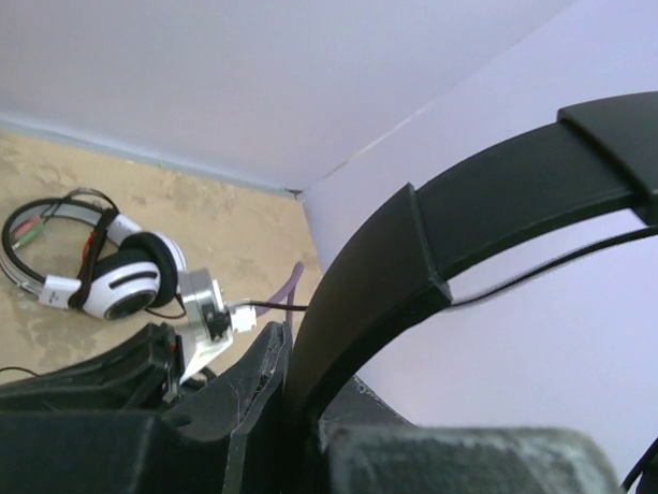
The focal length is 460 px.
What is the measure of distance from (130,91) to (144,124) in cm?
7.1

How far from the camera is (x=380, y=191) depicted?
946mm

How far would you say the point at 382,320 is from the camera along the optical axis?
63 mm

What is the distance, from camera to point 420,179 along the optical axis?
895mm

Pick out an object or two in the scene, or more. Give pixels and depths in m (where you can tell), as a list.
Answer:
- band [506, 206]
- white-and-black headphones [103, 273]: 0.525 m

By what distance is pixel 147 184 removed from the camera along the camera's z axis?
0.73 metres

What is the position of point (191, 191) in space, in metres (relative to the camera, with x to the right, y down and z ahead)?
(-0.240, -0.096, 0.803)

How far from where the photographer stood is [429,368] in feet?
2.77

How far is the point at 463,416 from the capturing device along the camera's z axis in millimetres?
797

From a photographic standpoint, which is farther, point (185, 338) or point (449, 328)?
point (449, 328)

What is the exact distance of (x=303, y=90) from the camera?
745mm

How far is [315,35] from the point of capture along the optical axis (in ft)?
2.11

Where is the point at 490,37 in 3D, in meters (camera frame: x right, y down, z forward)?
(0.267, -0.348, 0.768)

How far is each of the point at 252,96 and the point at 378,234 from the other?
69.5 cm

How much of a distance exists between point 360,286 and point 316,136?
83.9cm

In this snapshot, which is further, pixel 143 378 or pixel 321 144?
pixel 321 144

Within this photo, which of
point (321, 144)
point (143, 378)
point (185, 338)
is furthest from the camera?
point (321, 144)

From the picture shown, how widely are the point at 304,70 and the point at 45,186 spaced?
1.307 feet
